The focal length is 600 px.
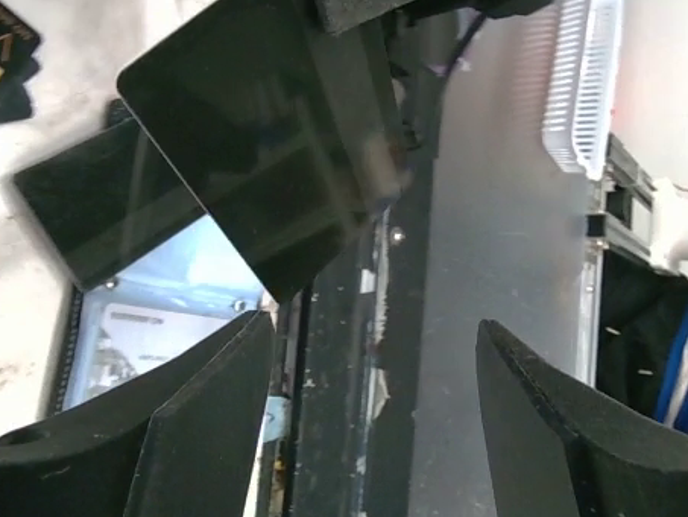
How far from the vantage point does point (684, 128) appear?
82.36 inches

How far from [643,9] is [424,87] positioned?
2.208 metres

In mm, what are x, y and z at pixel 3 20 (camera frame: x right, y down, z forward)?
(-127, -89, 232)

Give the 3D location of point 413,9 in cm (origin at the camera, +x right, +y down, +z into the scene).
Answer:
(4.8, -17.0, 40.5)

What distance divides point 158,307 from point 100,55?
0.112m

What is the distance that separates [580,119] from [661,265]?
45.8 centimetres

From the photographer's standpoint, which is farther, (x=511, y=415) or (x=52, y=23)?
(x=52, y=23)

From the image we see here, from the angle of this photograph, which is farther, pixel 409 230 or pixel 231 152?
pixel 409 230

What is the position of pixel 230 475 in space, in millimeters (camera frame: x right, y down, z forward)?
(-22, 42, 117)

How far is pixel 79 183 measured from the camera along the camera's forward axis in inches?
9.83

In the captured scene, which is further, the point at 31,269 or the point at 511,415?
the point at 31,269

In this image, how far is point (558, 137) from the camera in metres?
0.635

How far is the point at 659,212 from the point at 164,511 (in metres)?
1.057

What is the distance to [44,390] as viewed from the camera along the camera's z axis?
0.815 ft

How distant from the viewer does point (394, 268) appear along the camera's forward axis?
42.8cm

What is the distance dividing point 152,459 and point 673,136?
95.88 inches

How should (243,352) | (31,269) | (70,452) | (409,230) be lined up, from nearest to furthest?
(70,452) → (243,352) → (31,269) → (409,230)

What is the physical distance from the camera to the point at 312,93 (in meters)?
0.124

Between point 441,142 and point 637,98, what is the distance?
206.3cm

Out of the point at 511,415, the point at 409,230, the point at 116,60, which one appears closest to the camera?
the point at 511,415

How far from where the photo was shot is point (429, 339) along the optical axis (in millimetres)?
468

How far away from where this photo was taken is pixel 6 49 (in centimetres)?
23.3

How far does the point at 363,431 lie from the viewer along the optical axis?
407 millimetres
